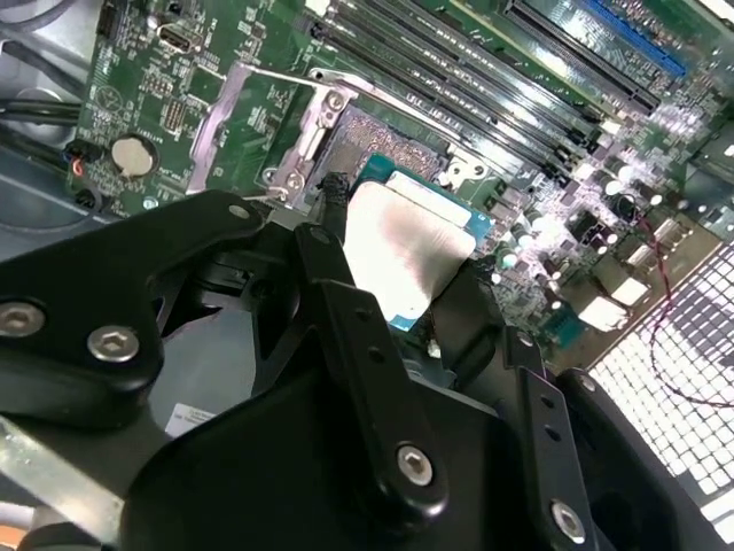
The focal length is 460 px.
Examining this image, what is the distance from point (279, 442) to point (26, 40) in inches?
10.12

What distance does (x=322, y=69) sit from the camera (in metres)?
0.212

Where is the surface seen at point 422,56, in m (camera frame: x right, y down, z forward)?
(0.026, -0.099, 0.208)

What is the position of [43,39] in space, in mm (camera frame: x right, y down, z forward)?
(-157, -114, 219)

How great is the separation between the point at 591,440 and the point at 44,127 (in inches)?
11.33

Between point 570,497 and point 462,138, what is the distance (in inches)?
7.48

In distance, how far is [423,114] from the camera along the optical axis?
223 millimetres

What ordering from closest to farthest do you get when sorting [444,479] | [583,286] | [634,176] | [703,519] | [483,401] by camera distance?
1. [444,479]
2. [703,519]
3. [483,401]
4. [634,176]
5. [583,286]

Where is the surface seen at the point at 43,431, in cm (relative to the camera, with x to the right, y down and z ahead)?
(-4.0, 2.0, 5.6)

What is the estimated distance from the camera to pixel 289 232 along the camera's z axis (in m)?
0.116

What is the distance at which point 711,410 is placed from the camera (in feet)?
0.645

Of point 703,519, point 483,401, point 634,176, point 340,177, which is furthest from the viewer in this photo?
point 634,176

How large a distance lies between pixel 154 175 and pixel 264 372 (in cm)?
18.2

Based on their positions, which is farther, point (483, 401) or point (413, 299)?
point (413, 299)

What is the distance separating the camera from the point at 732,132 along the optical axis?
8.80 inches

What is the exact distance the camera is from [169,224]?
0.288ft

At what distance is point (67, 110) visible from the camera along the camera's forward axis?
232mm

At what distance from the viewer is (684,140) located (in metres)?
0.233

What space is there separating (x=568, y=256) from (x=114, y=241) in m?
0.251

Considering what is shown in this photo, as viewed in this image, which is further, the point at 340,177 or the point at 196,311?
the point at 340,177

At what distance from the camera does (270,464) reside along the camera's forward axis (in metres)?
0.061

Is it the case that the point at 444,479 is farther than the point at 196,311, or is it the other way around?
the point at 196,311
